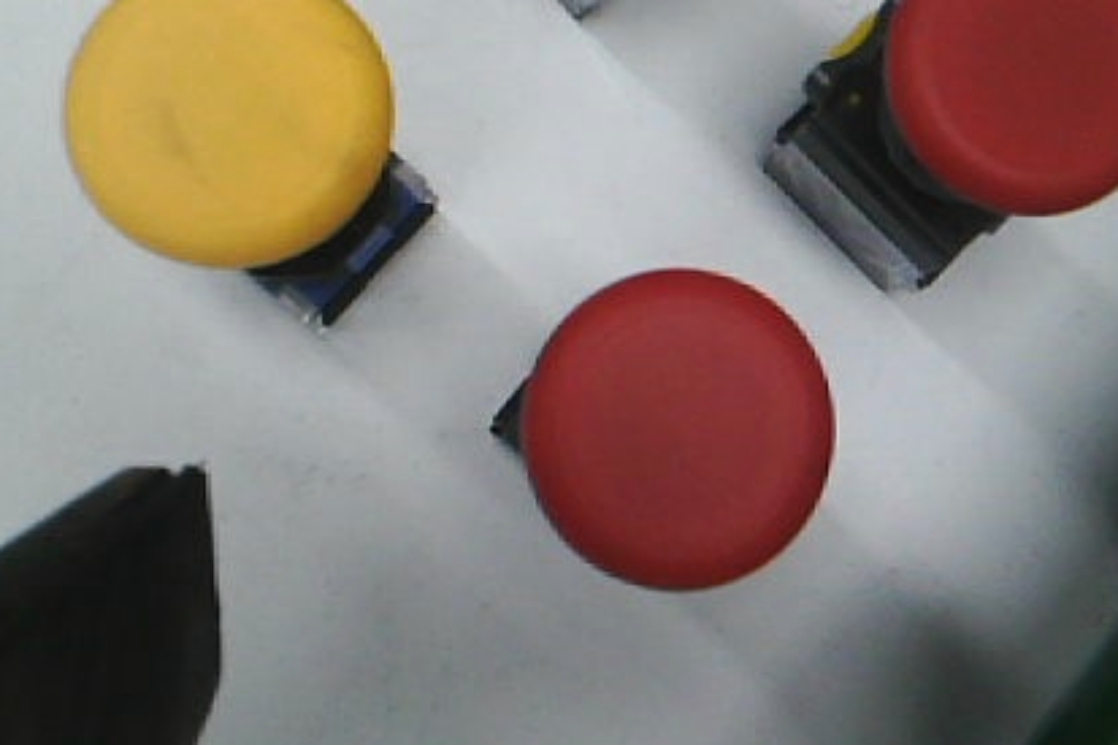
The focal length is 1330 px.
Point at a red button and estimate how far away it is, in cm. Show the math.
Position in the image: (678, 432)
Edge pixels: (608, 288), (748, 569)
Apparent span = √((748 - 608)² + (569 - 288)²) = 314 px
Real span ≈ 3.8 cm
Distance from the camera = focal length × real span / apparent span = 1330 × 3.8 / 314 = 16.1 cm
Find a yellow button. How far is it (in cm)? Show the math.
Position in the image: (226, 85)
Edge pixels: (66, 113), (391, 113)
Apparent span = 391 - 66 = 325 px
Real span ≈ 3.8 cm
Distance from the camera = focal length × real span / apparent span = 1330 × 3.8 / 325 = 15.6 cm
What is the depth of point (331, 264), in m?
0.20
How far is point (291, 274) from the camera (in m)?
0.20
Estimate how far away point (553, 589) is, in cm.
22.9
